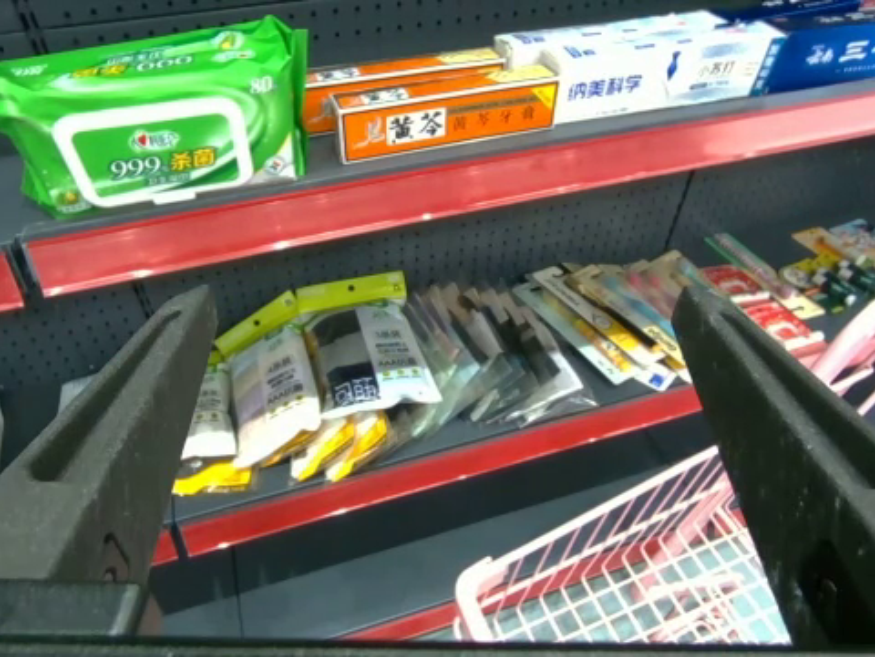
Q1. Relative to the green wipes pack, is steering to the left a move away from or toward it?
(A) away from
(B) toward
A1. B

Q2. To keep the green wipes pack in the shot while discarding one half, right or left, which half goes?
(A) left
(B) right
A2. B

